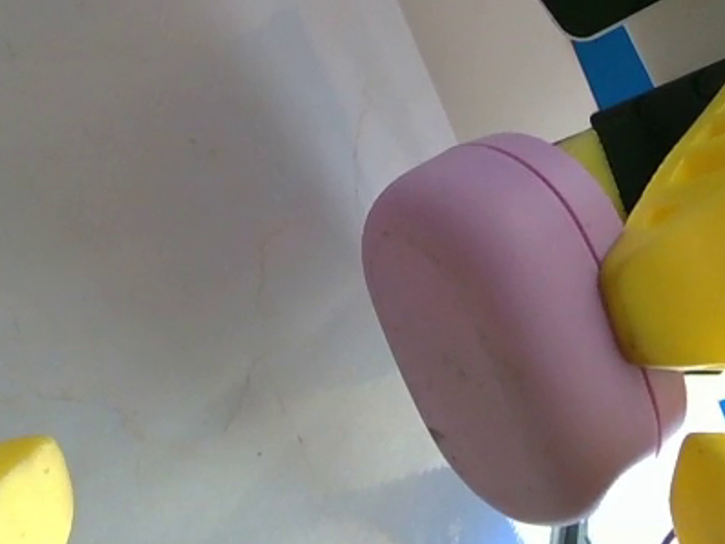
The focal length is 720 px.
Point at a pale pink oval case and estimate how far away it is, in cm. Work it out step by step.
Location: (488, 241)
Edges: (449, 150), (596, 502)
Size in pixels = sqrt((596 - 449)^2 + (502 - 150)^2) = 381 px
Real size ≈ 5.5 cm
Distance from the camera = focal length * real size / size in pixels = 720 * 5.5 / 381 = 10.4 cm
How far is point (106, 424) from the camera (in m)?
0.188
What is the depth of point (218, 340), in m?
0.244
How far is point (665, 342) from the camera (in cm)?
9.8
